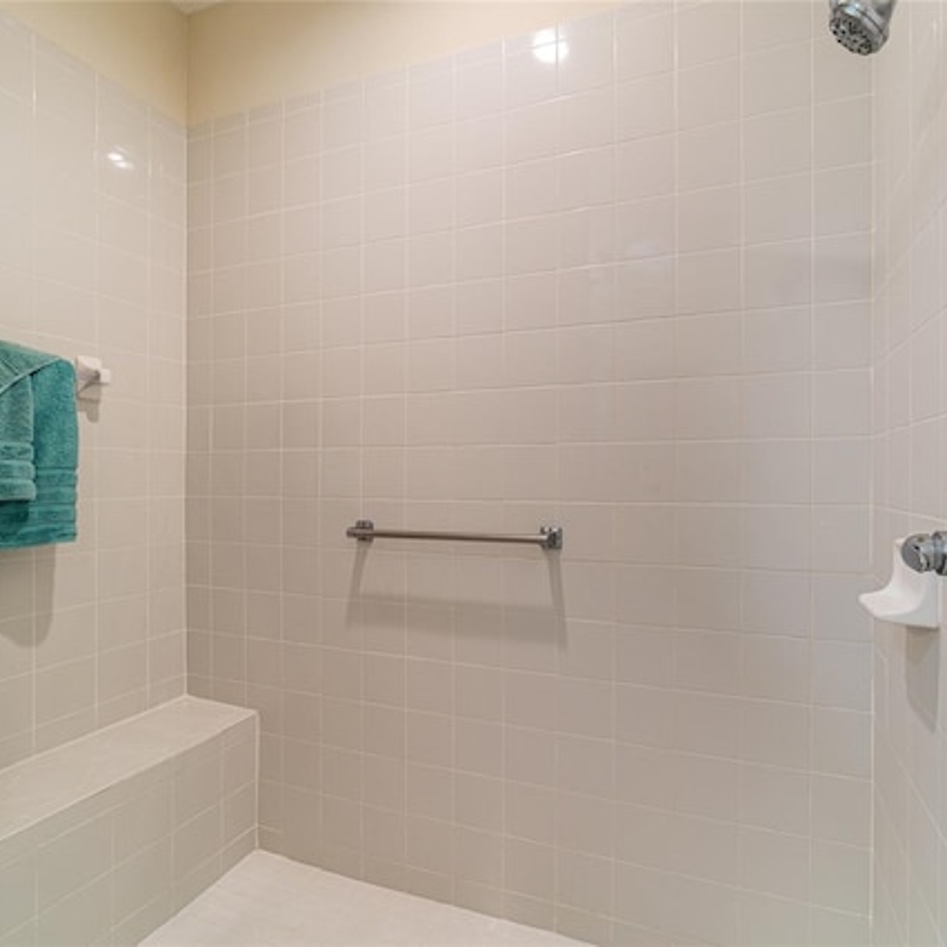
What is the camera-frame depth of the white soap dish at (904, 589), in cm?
72.2
